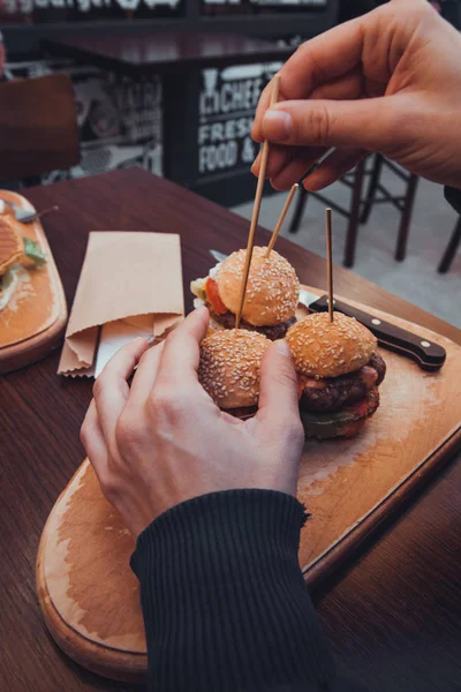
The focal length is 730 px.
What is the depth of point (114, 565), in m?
0.357
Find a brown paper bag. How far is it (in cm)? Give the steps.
Pixel: (122, 291)
Edges: (58, 371), (172, 234)
Span in pixels = sqrt((172 - 58)**2 + (371 - 234)**2) = 178 px
Physical span ~ 12.9 cm
Depth = focal length * physical span / span in pixels = 730 * 12.9 / 178 = 52.9 cm
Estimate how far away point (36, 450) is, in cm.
41.6
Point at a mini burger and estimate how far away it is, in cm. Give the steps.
Pixel: (335, 374)
Edges: (326, 313), (342, 436)
Span in pixels = sqrt((342 - 326)**2 + (436 - 313)**2) = 124 px
Physical span ~ 7.3 cm
Depth = focal length * physical span / span in pixels = 730 * 7.3 / 124 = 43.0 cm
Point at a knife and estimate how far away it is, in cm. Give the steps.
Pixel: (376, 326)
Edges: (210, 250), (443, 361)
Span in pixels = sqrt((443 - 210)**2 + (361 - 250)**2) = 258 px
Physical span ~ 17.4 cm
Depth = focal length * physical span / span in pixels = 730 * 17.4 / 258 = 49.2 cm
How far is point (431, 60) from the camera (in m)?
0.417
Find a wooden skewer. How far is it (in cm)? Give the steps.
Pixel: (256, 207)
Edges: (237, 326), (277, 75)
Span in pixels = sqrt((277 - 237)**2 + (326 - 75)**2) = 254 px
Physical span ~ 14.9 cm
Depth = focal length * physical span / span in pixels = 730 * 14.9 / 254 = 42.8 cm
